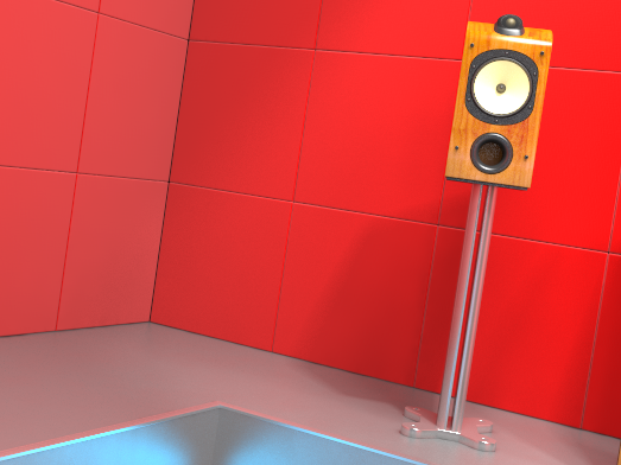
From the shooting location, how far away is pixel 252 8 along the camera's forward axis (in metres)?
3.52

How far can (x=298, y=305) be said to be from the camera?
3.43 metres

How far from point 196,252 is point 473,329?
1.26 metres

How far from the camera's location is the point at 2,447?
200cm

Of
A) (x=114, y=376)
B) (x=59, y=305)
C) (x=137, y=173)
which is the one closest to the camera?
(x=114, y=376)

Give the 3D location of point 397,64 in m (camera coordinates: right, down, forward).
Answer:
(0.27, -0.52, 3.28)

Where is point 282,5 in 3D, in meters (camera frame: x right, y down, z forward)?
(-0.09, -0.75, 3.47)

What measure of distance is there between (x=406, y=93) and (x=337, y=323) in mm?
754

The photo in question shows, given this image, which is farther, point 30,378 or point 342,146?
point 342,146

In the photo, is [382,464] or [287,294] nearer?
[382,464]

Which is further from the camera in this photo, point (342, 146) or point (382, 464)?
point (342, 146)

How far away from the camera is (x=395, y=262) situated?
10.7 feet

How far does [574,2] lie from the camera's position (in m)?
3.04

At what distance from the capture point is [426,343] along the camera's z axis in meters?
3.23

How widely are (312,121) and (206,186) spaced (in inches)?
18.0

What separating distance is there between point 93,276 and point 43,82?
69 centimetres

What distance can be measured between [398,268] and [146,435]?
1163 mm

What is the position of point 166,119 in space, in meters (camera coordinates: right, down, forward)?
(-0.50, -0.39, 3.60)

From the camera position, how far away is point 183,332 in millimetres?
3589

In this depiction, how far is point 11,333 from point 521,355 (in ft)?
4.90

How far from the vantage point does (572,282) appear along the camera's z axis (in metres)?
3.03

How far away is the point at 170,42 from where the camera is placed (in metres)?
3.54

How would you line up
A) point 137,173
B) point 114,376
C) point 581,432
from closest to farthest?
point 114,376 < point 581,432 < point 137,173
